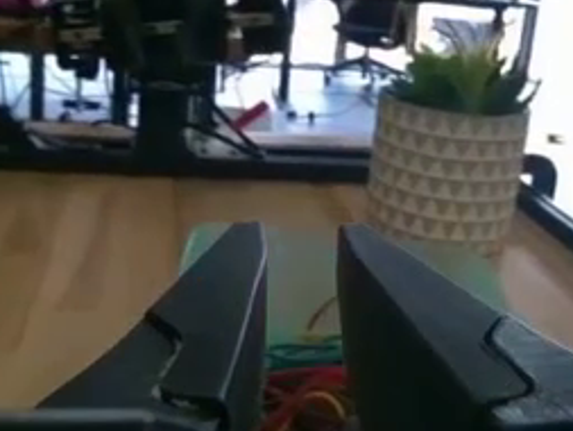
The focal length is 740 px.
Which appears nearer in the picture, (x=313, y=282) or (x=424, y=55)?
(x=313, y=282)

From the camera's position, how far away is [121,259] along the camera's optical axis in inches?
22.53

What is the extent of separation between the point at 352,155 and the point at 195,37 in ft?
0.998

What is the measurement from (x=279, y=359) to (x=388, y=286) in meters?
0.355

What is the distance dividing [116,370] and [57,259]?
20.53 inches

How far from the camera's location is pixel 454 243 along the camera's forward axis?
0.629 m

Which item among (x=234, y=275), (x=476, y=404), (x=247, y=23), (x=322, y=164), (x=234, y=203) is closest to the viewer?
(x=476, y=404)

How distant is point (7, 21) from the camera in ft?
5.144

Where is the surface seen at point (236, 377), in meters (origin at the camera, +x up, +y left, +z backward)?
(-0.014, 0.004, -0.067)

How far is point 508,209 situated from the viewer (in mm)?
642

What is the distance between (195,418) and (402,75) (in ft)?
2.012

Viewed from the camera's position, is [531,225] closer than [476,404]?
No

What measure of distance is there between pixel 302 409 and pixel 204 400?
1.048ft

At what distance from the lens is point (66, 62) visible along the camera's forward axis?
573 millimetres

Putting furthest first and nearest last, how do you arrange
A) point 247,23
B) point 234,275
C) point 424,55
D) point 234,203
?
point 234,203, point 424,55, point 247,23, point 234,275

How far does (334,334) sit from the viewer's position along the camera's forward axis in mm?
492

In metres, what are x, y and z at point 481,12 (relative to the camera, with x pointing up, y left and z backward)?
(1.048, -1.003, -3.776)

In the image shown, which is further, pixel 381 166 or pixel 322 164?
pixel 322 164

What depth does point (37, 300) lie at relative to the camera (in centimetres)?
50.0

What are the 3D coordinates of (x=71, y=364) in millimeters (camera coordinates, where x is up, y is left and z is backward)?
(-86, 127, -438)

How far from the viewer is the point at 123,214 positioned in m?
0.657

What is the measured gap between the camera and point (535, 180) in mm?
823

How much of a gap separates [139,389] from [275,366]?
1.208 ft
